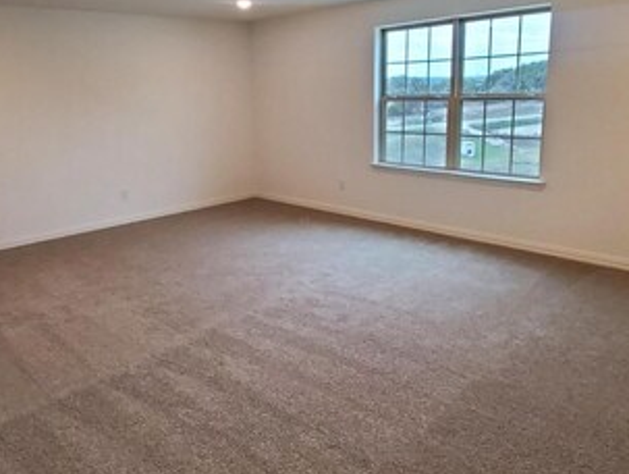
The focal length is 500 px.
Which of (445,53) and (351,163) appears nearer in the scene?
(445,53)

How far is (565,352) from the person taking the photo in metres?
2.81

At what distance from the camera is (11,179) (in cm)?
454

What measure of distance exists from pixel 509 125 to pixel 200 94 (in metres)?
3.43

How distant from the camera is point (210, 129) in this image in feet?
19.5

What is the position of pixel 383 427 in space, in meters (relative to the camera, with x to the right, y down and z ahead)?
(0.27, 0.76, 2.22)

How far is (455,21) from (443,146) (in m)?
1.14

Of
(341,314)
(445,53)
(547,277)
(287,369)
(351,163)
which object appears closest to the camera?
(287,369)

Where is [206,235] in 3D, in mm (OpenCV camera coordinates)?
(-1086, -50, 4903)

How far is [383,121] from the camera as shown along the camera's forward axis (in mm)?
5173

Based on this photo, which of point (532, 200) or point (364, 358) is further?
point (532, 200)

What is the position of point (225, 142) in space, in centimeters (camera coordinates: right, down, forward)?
(-114, -123, 611)

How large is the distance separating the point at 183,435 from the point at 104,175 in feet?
12.4

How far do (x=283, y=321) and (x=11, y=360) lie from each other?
4.97 ft

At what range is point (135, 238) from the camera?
4.87m

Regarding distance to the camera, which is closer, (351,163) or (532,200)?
(532,200)

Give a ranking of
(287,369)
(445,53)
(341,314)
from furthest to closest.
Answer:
(445,53) > (341,314) > (287,369)

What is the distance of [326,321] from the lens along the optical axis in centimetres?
313

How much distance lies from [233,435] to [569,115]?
338 cm

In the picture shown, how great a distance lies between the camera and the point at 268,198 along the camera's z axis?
6.42 m

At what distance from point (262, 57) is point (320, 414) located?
188 inches

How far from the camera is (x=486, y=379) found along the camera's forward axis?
2.57 meters

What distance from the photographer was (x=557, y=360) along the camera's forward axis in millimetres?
2737
